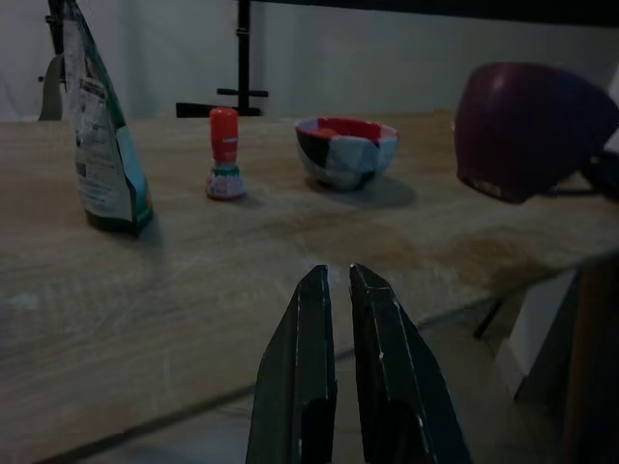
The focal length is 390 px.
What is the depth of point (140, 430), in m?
0.176
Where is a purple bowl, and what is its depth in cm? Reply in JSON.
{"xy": [534, 123], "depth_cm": 24.6}
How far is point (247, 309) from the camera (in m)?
0.256
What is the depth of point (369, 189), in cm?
48.7
